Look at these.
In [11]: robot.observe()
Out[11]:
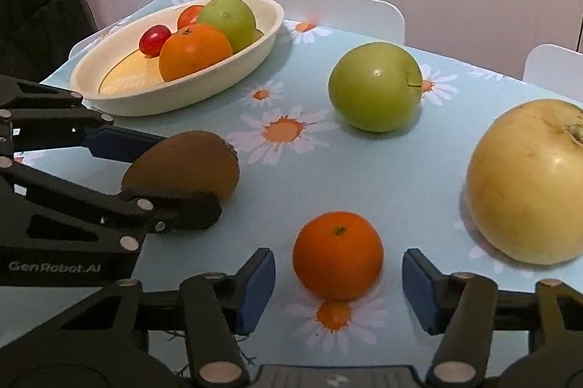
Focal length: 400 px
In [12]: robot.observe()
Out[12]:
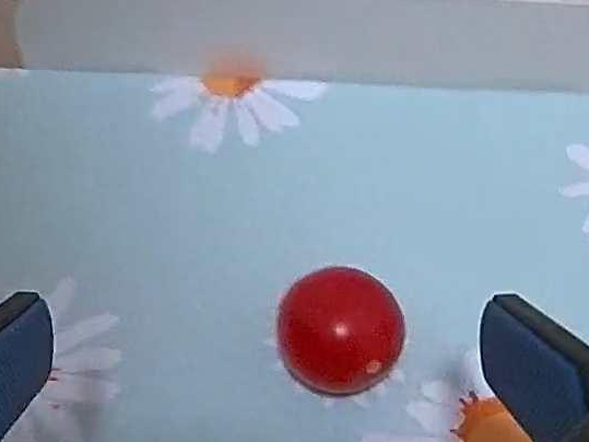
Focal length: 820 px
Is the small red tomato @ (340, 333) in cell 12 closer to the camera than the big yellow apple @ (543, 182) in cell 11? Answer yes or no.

no

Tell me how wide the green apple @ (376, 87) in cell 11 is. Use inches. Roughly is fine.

2 in

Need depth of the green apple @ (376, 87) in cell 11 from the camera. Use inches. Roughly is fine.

8 in

